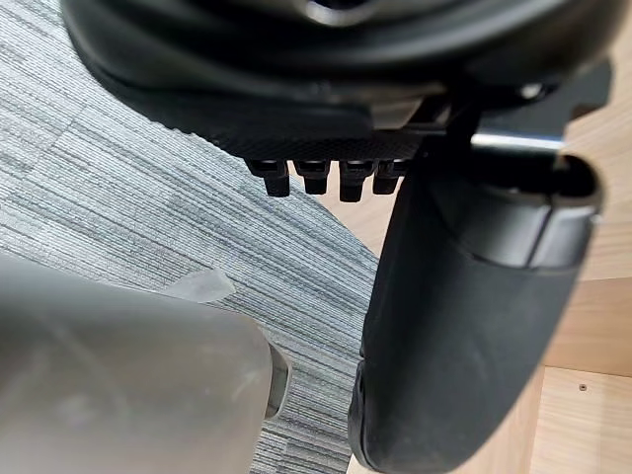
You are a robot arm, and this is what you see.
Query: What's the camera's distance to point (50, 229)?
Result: Depth: 0.379 m.
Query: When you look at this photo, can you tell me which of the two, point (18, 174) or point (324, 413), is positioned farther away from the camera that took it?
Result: Point (324, 413), I'd say.
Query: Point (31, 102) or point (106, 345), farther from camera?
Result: I think point (31, 102).
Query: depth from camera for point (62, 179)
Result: Around 0.392 m.
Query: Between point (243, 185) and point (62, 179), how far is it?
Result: Approximately 0.237 m.
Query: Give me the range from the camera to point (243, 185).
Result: Point (243, 185) sits about 0.497 m away.
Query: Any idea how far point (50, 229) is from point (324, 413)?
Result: It comes to 0.480 m.
